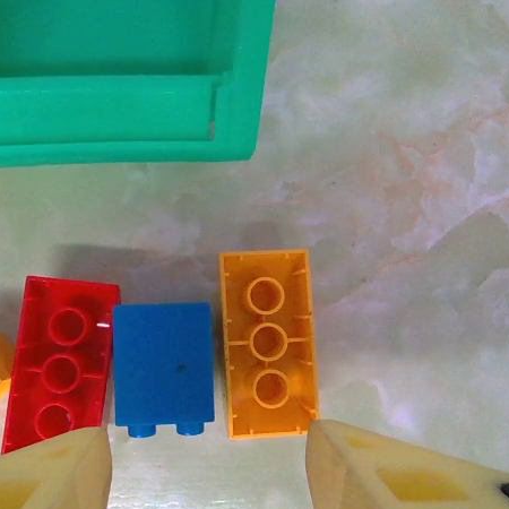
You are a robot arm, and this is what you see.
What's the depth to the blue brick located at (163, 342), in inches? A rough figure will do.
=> 6 in
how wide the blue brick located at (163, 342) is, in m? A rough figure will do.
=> 0.03 m
